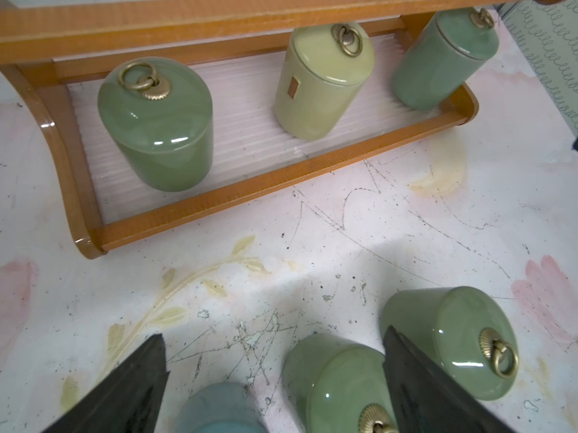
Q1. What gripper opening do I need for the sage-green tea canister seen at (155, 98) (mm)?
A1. 72 mm

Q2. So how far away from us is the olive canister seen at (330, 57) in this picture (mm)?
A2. 202 mm

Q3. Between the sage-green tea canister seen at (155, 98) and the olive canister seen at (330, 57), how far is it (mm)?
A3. 141 mm

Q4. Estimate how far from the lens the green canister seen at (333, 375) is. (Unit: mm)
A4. 156 mm

